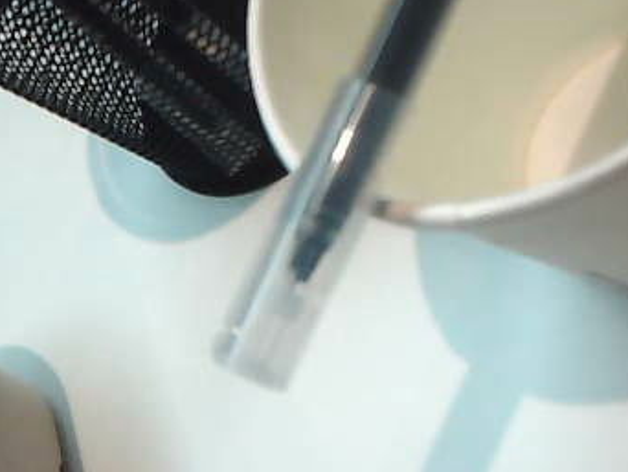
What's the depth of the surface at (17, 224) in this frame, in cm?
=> 28.4 cm.
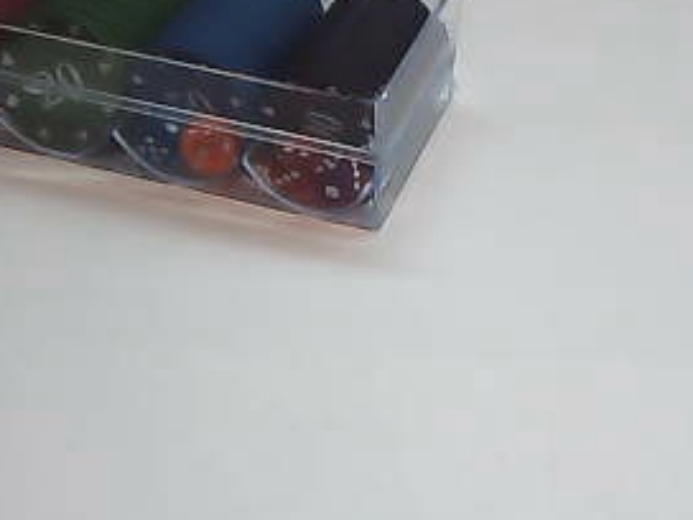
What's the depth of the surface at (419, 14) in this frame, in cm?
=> 34.8 cm.
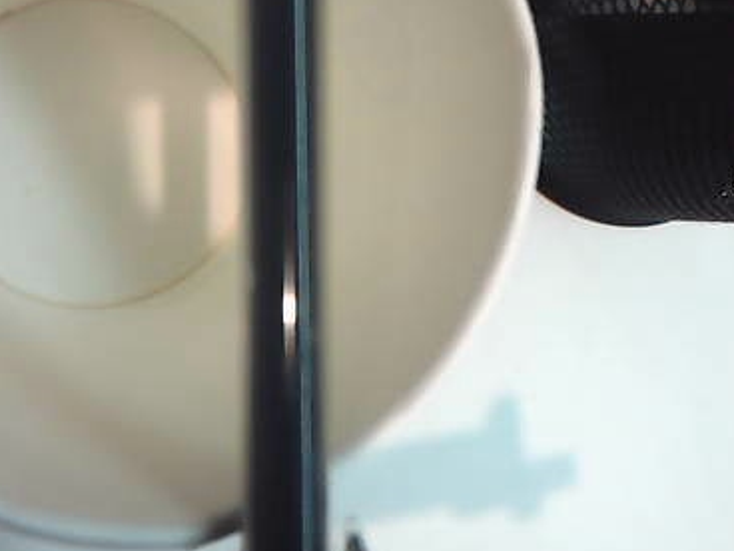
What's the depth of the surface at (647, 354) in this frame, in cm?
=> 20.6 cm.
